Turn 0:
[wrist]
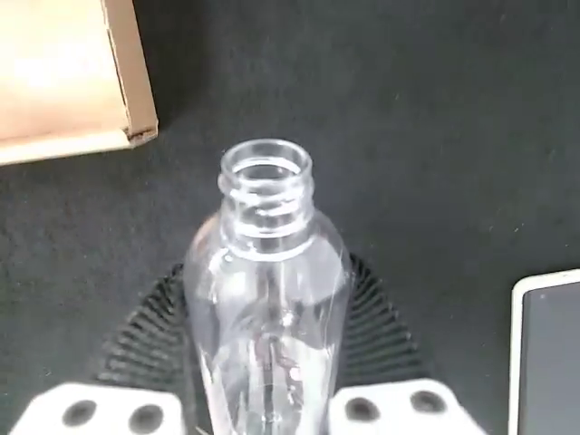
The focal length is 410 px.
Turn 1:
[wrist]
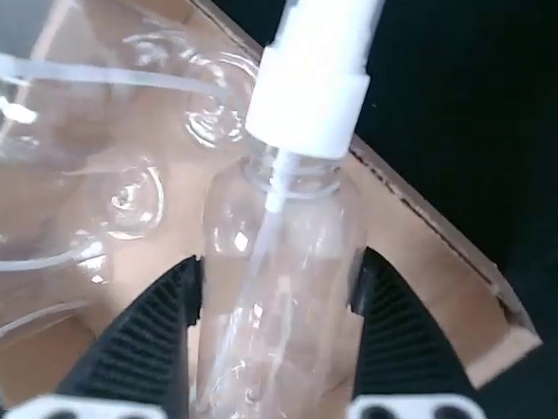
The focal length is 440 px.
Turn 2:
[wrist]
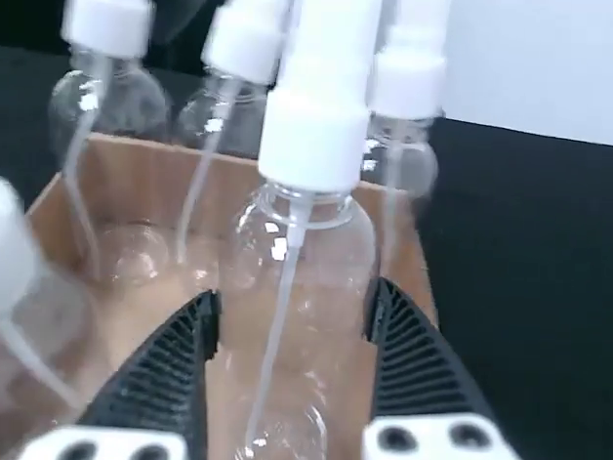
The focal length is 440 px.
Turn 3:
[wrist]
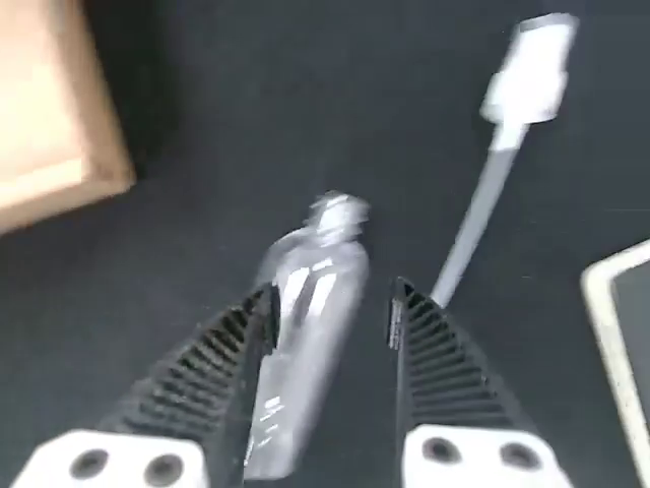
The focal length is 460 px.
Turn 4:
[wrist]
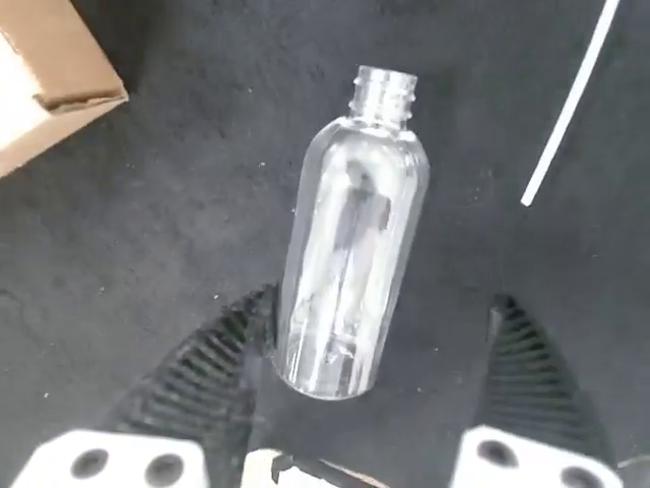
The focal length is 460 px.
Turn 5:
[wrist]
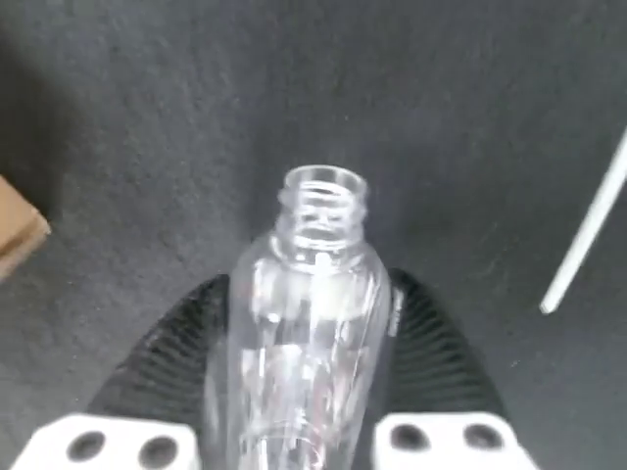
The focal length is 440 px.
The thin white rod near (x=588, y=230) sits twelve centimetres from the camera.
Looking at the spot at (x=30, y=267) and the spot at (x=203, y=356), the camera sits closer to the spot at (x=203, y=356).
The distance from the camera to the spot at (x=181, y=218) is thirteen centimetres.
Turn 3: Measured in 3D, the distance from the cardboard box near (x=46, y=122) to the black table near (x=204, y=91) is seven centimetres.
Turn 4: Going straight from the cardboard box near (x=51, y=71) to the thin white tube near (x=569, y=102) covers sixteen centimetres.
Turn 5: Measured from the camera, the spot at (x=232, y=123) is eleven centimetres away.
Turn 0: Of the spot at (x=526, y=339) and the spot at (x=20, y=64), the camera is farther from the spot at (x=526, y=339).
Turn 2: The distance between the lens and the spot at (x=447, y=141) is thirty-seven centimetres.
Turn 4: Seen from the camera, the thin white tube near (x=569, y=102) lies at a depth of sixteen centimetres.
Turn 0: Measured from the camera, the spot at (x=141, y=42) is twenty centimetres away.
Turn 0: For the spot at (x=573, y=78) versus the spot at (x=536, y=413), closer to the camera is the spot at (x=573, y=78).
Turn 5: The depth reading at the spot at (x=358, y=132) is eleven centimetres.
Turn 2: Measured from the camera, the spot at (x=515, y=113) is seventy-eight centimetres away.
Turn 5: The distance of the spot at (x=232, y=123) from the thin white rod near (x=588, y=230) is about ten centimetres.
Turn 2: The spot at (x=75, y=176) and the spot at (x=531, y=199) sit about thirty centimetres from each other.
